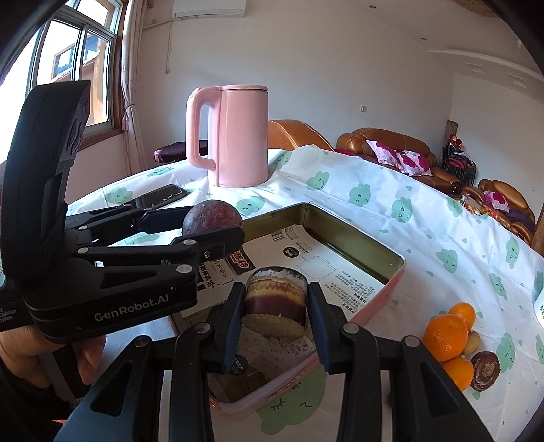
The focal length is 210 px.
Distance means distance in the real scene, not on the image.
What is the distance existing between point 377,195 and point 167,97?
2342 millimetres

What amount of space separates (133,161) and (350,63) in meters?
2.887

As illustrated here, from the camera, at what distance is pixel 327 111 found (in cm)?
228.8

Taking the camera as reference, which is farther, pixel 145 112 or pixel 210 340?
pixel 145 112

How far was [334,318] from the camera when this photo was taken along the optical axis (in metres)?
0.086

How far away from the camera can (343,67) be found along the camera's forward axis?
1.971m

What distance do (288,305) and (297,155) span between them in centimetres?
44.6

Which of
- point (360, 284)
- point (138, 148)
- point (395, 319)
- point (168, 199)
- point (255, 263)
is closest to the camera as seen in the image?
point (395, 319)

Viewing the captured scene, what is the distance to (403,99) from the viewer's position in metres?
2.366

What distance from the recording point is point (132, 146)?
1544mm

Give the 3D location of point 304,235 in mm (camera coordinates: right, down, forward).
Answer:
(40, 2, 279)

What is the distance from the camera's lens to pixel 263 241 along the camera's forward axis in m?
0.254

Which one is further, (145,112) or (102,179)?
(145,112)

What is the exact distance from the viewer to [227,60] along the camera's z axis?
164.5 centimetres

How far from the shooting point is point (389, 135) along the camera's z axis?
2.447 m

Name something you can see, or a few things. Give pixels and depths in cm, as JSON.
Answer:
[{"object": "open tin", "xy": [390, 282], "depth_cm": 14.9}]

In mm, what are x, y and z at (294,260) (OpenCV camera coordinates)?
(23, 30, 240)

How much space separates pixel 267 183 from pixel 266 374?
0.371 meters
